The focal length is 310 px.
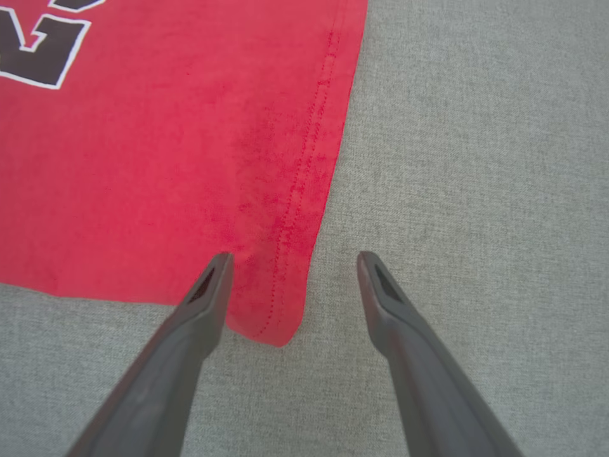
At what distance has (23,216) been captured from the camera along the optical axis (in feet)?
0.447

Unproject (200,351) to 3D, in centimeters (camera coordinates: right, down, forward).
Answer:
(-2.6, 3.1, 7.8)

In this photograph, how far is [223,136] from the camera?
0.484 ft

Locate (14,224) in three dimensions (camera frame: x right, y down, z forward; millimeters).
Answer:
(-131, -2, 136)

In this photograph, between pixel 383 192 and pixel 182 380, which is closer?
pixel 182 380

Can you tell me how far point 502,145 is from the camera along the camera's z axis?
0.542 feet

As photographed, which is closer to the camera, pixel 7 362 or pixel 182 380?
pixel 182 380

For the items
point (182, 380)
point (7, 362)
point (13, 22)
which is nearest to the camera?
point (182, 380)

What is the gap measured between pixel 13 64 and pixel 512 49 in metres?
0.276

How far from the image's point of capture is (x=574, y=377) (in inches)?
5.87

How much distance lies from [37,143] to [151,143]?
5.3 centimetres

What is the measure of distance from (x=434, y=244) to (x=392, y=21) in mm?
133

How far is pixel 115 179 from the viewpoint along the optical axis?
14.2 centimetres

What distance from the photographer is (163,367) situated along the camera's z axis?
0.212ft

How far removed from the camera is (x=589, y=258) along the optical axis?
6.23 inches

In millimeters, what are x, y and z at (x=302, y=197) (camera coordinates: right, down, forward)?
(-1, -14, 147)

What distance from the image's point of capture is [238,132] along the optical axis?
148mm

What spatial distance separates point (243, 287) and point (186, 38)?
0.433 ft

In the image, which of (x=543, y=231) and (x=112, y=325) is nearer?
(x=112, y=325)

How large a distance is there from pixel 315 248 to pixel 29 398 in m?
0.143

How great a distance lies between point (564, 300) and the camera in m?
0.153

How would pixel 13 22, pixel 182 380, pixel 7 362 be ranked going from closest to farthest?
pixel 182 380 → pixel 7 362 → pixel 13 22

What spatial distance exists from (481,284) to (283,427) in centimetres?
11.4
